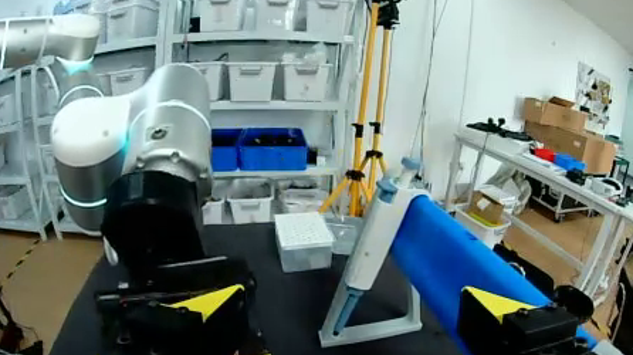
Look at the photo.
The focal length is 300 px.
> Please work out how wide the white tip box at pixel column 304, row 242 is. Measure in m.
0.111 m
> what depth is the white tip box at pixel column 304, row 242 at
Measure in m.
0.561 m
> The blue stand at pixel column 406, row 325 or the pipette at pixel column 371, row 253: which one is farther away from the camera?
the blue stand
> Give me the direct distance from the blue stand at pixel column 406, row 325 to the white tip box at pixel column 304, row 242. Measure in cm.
24.7 cm
